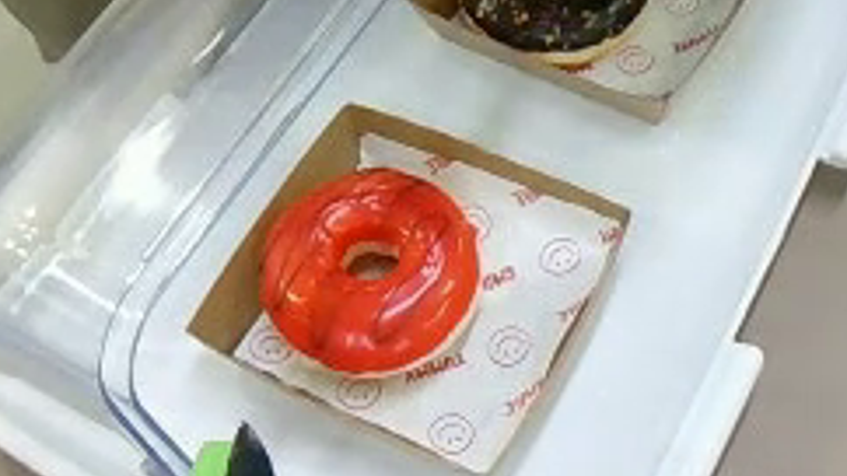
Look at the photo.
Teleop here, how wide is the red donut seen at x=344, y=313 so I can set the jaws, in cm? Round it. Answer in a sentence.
From the image, the width of the red donut seen at x=344, y=313 is estimated at 9 centimeters.
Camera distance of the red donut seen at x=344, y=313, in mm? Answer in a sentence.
From the lens, the red donut seen at x=344, y=313 is about 483 millimeters away.
